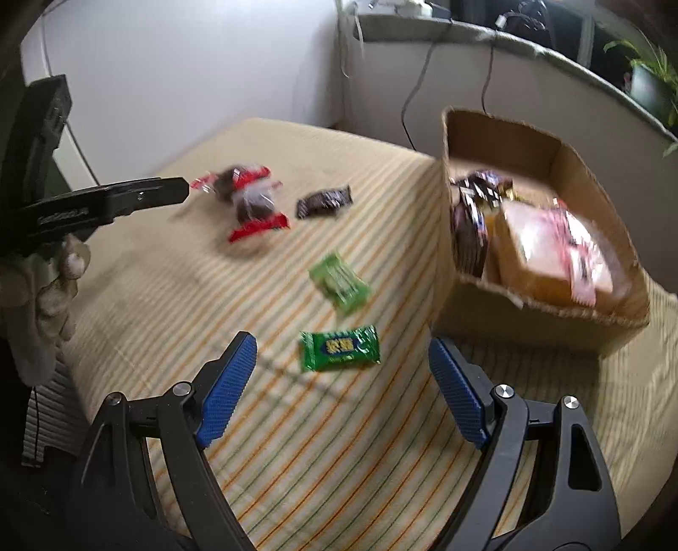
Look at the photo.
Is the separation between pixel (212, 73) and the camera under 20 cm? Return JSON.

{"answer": false}

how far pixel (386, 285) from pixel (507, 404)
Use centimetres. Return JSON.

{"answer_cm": 12.4}

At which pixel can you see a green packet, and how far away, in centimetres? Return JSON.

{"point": [339, 349], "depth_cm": 14.9}

